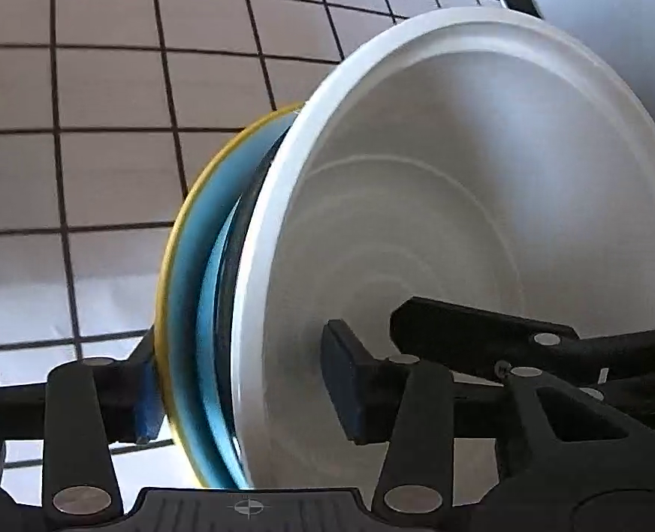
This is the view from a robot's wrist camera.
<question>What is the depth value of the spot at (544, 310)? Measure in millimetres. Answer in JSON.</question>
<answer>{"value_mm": 179}</answer>
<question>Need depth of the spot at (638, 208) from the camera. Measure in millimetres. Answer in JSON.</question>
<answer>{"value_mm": 152}</answer>
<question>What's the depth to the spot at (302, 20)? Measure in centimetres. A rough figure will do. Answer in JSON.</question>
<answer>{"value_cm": 26}</answer>
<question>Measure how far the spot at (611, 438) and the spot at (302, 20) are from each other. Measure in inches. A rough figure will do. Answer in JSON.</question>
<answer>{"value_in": 10}</answer>
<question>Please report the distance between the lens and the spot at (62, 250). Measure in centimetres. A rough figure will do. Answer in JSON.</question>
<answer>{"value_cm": 17}</answer>
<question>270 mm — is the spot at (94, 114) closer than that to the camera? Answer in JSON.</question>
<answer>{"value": true}</answer>
